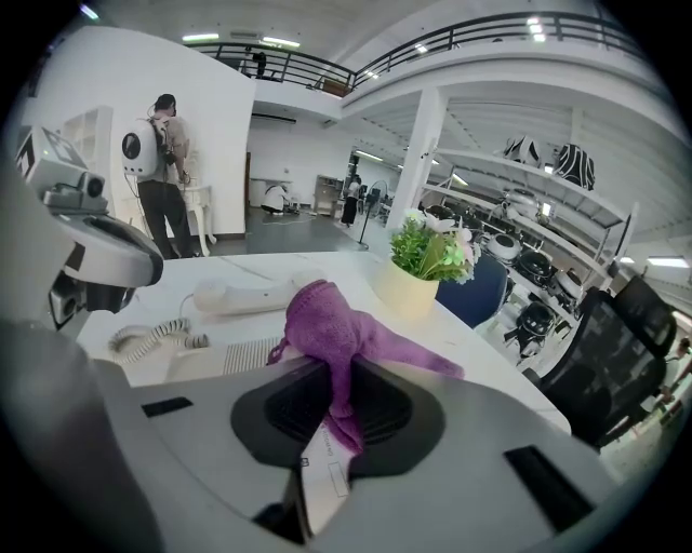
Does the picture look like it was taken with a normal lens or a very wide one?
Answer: A very wide, fisheye-style lens.
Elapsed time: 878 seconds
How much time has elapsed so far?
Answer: The elapsed time is 878 seconds.
Depth check: is point (298,164) in front of point (254,382) from the camera's point of view?
Answer: No.
The cloth at (330,329) — depth? Tell me briefly.
Answer: It's 100 millimetres away.
Which sits further from the lens, point (261,139) or point (292,372)? Tell me briefly.
Answer: My answer is point (261,139).
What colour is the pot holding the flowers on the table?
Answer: The flower pot is pale yellow.
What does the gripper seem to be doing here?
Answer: Gripping or picking up a purple cloth.
